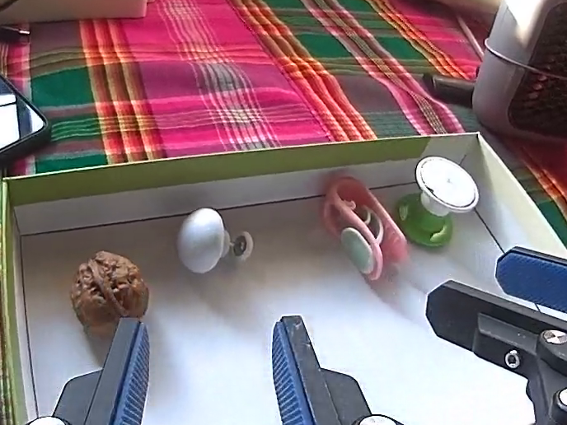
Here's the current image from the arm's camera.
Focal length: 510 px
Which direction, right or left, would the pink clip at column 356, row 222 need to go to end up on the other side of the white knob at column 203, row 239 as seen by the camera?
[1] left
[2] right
1
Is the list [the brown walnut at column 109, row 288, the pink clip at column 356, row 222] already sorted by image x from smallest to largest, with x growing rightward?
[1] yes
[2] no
1
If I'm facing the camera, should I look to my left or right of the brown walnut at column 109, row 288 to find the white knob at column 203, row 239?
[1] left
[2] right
1
